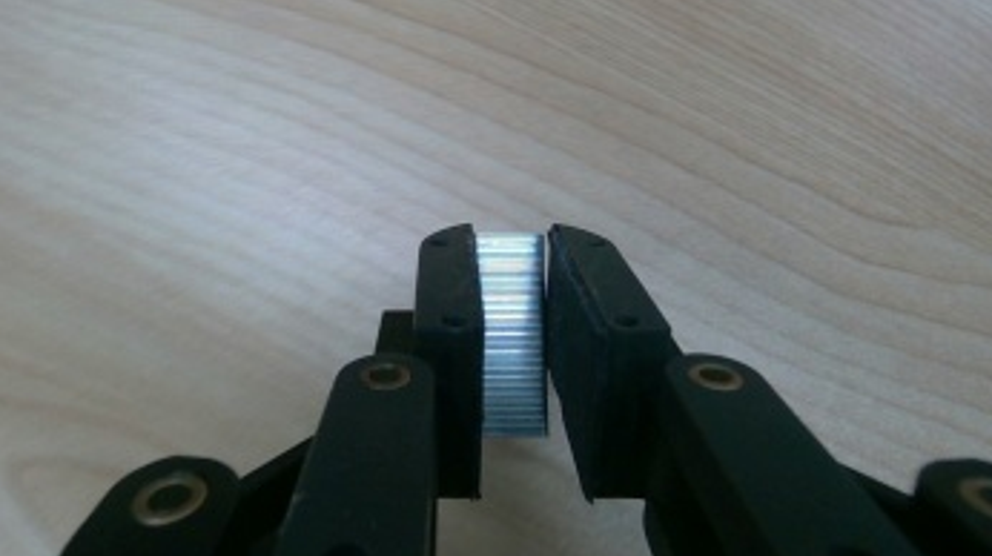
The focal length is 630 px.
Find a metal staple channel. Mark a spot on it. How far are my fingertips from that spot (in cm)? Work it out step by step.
Where the fingertips would meet: at (507, 273), depth ≈ 11.2 cm
Metal staple channel: at (506, 250), depth ≈ 10.2 cm
Ahead = object depth - fingertip depth = 10.2 - 11.2 = -1.0 cm
Right of the fingertips ≈ -0.1 cm
Down from the fingertips ≈ -0.4 cm
Distance = √(ahead² + right² + down²) = √((-1.0)² + (-0.1)² + (-0.4)²) = 1.1 cm
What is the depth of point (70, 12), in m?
0.145
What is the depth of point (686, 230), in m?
0.132
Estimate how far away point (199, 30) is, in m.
0.144
